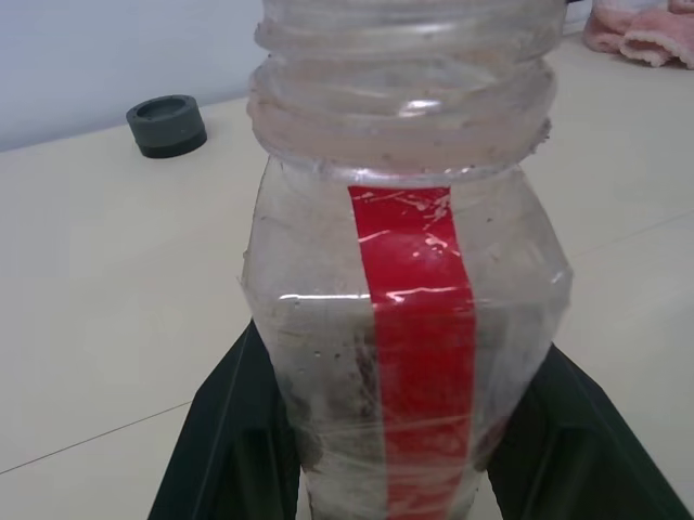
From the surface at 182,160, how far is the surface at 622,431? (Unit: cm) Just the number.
39.3
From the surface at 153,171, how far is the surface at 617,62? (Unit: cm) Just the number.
49.9
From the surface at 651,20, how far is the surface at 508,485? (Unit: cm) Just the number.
57.8
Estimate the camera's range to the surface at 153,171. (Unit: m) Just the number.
0.377
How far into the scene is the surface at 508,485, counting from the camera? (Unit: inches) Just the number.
2.6
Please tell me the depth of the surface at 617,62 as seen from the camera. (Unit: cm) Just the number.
47.0
